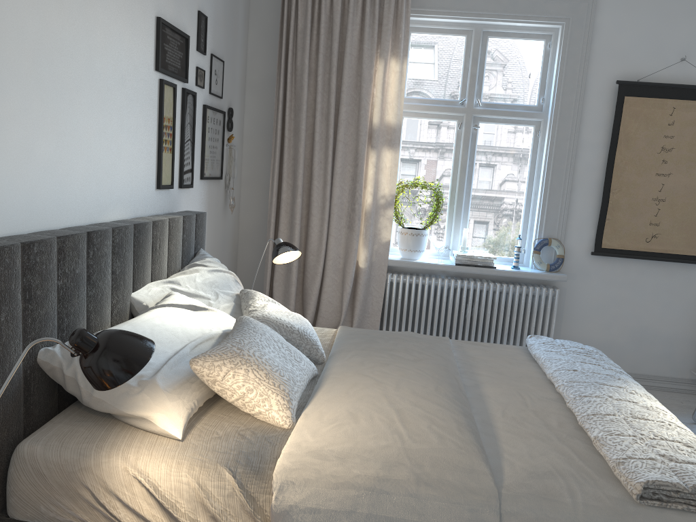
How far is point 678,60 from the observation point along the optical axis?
385 cm

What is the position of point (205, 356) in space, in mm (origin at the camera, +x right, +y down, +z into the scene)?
(-428, 254, 1812)

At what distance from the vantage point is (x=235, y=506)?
1.54 metres

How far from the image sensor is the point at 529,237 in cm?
418

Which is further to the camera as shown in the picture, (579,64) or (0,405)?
(579,64)

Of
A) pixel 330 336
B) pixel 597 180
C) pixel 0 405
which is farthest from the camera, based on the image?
pixel 597 180

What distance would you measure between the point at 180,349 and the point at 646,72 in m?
3.47

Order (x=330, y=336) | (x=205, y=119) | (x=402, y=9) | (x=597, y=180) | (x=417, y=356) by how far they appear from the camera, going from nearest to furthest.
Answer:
(x=417, y=356)
(x=330, y=336)
(x=205, y=119)
(x=402, y=9)
(x=597, y=180)

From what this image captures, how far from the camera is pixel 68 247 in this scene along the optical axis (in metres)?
1.84

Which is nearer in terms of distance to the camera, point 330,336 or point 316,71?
point 330,336

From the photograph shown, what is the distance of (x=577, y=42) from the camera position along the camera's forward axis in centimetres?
388

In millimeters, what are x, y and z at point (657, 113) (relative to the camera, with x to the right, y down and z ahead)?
(1987, -1015, 3868)

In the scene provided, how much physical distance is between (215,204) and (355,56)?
4.24 ft

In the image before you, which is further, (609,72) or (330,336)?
(609,72)

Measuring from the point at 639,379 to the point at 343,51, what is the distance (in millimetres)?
2987

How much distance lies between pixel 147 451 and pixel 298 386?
51 cm

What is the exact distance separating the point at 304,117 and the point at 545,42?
66.2 inches

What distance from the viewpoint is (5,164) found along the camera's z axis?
5.80 feet

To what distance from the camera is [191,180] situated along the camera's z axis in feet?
10.7

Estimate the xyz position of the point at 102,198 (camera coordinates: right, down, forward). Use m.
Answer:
(-0.96, -0.29, 2.35)

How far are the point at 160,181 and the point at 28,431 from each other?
1.42 m

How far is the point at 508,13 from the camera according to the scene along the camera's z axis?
12.8ft

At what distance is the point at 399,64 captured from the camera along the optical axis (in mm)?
3795
